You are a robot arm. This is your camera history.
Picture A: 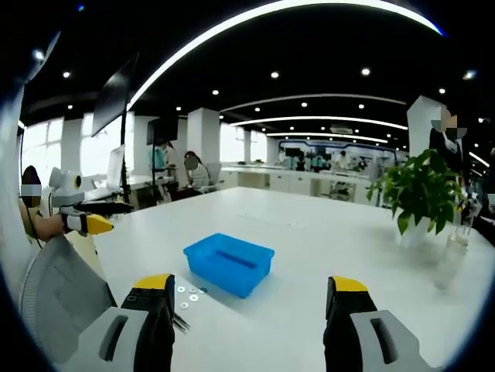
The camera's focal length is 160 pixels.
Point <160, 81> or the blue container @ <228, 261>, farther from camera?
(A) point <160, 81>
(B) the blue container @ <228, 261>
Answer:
A
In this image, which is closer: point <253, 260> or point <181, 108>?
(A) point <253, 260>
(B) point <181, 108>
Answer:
A
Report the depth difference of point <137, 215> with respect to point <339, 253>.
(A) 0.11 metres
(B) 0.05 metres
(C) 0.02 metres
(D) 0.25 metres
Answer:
D
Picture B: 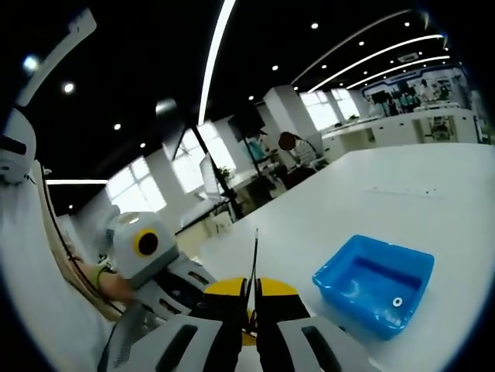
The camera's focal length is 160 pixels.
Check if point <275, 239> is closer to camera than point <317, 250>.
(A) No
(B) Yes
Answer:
A
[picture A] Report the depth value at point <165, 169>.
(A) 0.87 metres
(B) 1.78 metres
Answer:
B
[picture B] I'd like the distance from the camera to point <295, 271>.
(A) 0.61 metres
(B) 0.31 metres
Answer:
B
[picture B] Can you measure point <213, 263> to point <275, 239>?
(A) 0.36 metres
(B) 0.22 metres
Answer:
B
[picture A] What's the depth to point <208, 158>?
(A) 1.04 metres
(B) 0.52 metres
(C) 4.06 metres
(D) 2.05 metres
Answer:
C
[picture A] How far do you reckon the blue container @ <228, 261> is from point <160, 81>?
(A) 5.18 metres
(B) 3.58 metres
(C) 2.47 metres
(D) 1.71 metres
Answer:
B
